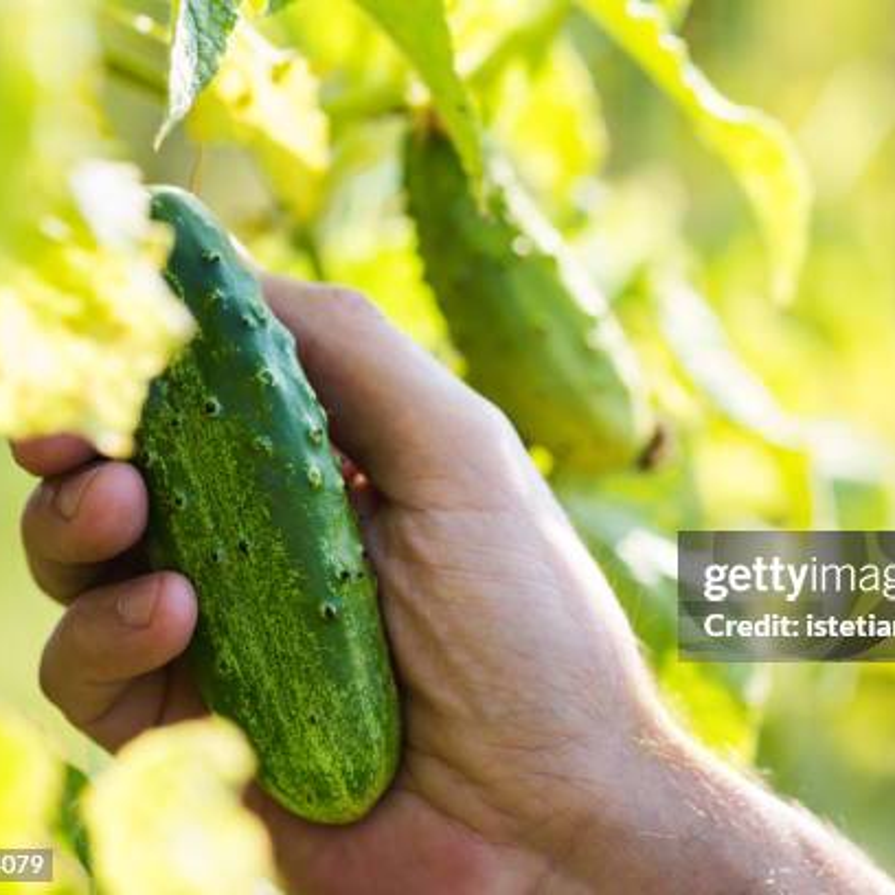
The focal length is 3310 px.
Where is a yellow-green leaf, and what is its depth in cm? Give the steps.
Pixel: (73, 321)
Opposite edges: (18, 437), (134, 170)
Apparent span = √((134 − 18)² + (437 − 170)²) = 291 px
True span ≈ 4.5 cm
Distance = focal length × true span ÷ apparent span = 3310 × 4.5 ÷ 291 = 51.2 cm
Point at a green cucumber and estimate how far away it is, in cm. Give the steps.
Pixel: (266, 538)
Opposite edges: (170, 187), (341, 819)
Apparent span = √((341 − 170)² + (819 − 187)²) = 655 px
True span ≈ 13.1 cm
Distance = focal length × true span ÷ apparent span = 3310 × 13.1 ÷ 655 = 66.2 cm
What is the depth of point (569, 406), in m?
0.761
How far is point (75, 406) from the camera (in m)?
0.514
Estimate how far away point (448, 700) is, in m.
0.705
